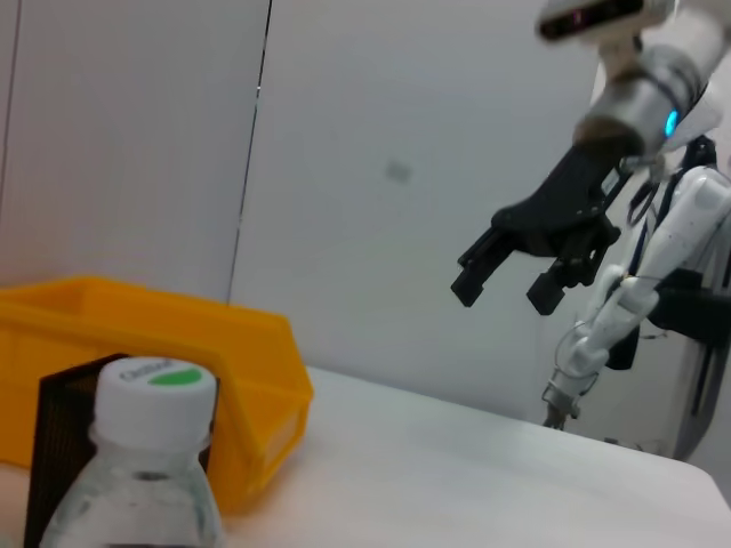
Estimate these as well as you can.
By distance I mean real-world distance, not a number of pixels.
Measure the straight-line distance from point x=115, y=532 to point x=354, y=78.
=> About 72.5 cm.
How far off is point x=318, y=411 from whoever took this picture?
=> About 72.1 cm.
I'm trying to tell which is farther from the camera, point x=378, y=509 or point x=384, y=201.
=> Point x=384, y=201.
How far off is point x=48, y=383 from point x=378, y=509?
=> About 26.7 cm.
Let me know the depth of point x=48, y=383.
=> About 36.6 cm.
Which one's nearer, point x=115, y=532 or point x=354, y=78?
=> Point x=115, y=532.
